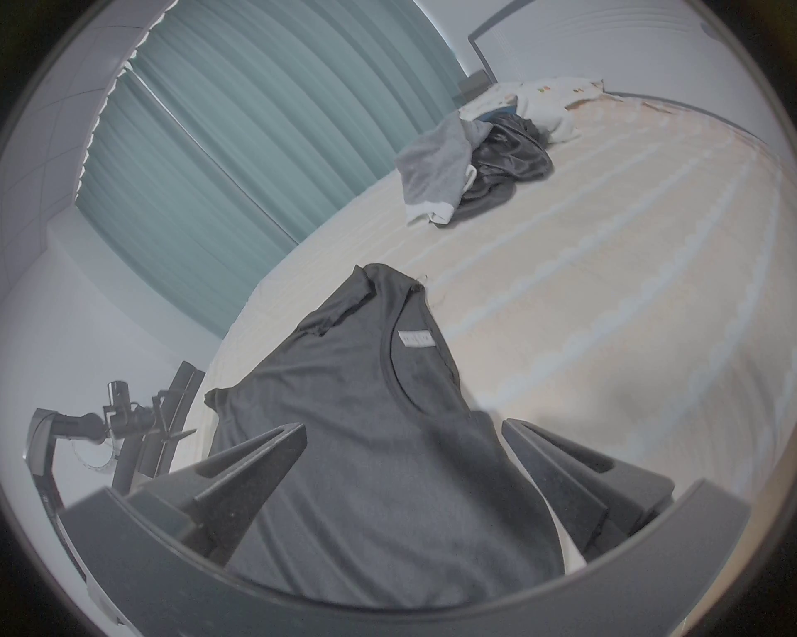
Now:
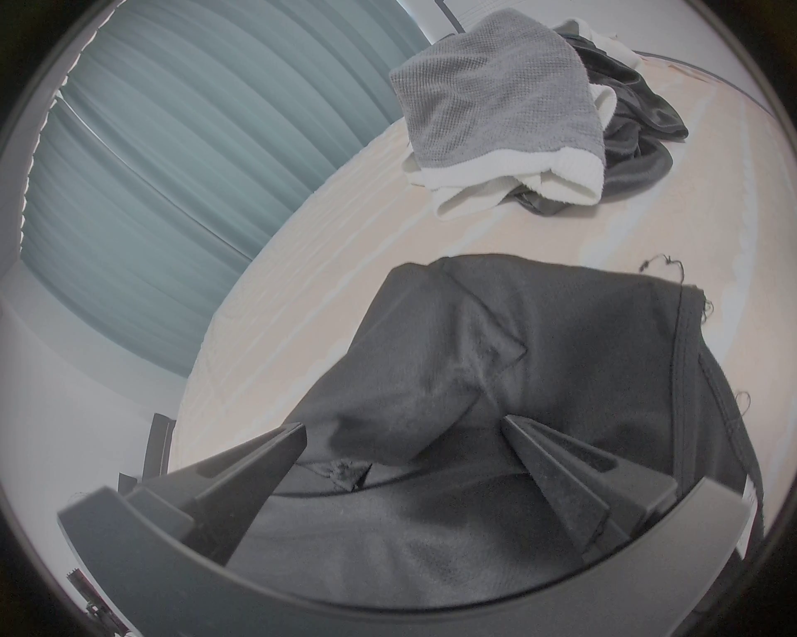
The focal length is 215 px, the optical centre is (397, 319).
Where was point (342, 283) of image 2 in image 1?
[362, 254]
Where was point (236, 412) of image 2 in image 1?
[290, 317]
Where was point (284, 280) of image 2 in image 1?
[330, 254]
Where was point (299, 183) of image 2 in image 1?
[345, 185]
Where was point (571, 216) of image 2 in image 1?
[447, 228]
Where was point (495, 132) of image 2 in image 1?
[430, 192]
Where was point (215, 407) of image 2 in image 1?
[270, 323]
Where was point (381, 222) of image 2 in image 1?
[387, 228]
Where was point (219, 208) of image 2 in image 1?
[277, 197]
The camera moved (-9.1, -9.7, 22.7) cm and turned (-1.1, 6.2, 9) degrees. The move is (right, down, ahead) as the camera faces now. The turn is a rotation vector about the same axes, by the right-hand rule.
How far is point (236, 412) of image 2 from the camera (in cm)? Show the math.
Match in image 1: (290, 317)
Lens distortion: too large to triangulate
Estimated depth ≈ 23.9 cm
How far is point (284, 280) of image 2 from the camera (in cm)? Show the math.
Match in image 1: (330, 254)
Lens distortion: too large to triangulate
Estimated depth ≈ 36.6 cm
